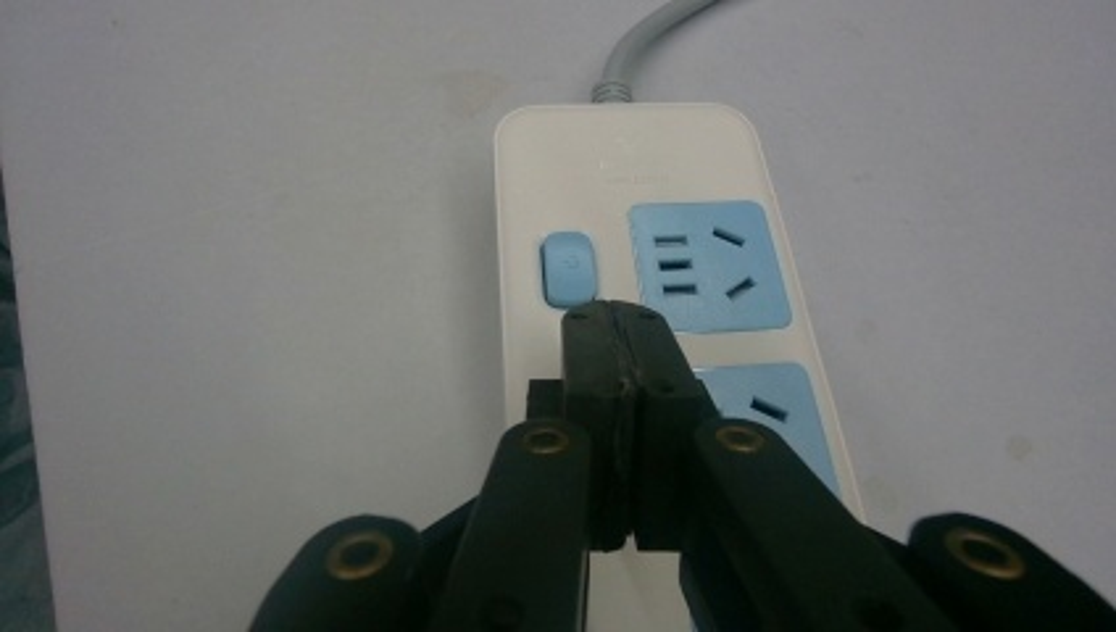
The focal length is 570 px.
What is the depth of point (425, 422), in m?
0.144
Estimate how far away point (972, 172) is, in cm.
18.4
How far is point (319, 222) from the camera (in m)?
0.165
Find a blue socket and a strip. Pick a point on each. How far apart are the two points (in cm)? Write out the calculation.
Blue socket: pixel (709, 267), depth ≈ 13.2 cm
Strip: pixel (619, 159), depth ≈ 14.3 cm
Offset in the image plane ≈ 3.4 cm
Depth offset = 14.3 - 13.2 = 1.1 cm
Total distance = √(offset in the image plane² + depth offset²) = √(3.4² + 1.1²) = 3.6 cm
